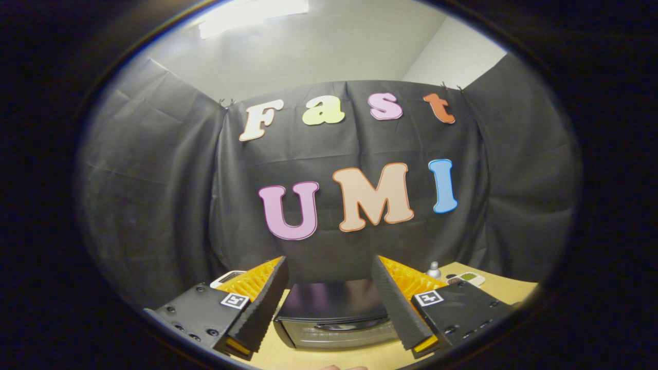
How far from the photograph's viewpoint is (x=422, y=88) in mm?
757

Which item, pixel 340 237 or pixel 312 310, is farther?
pixel 340 237

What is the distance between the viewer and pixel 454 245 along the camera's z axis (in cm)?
65.9

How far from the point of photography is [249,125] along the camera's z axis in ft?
2.653

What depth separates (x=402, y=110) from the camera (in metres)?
0.745

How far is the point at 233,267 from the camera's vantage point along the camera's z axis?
2.362 ft

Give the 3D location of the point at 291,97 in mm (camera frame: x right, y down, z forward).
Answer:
(-235, -626, 810)

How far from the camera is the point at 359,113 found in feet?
2.466

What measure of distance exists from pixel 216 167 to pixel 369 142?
85.8cm

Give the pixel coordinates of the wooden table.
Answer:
(509,290)

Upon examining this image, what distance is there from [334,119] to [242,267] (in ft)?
3.283

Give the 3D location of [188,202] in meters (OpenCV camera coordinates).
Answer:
(-0.746, 0.062, 0.637)

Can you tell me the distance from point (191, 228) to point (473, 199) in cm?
150.5

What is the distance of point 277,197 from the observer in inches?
28.70

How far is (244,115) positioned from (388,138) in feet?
2.728

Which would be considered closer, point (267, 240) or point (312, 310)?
point (312, 310)

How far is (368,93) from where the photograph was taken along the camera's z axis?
30.14 inches
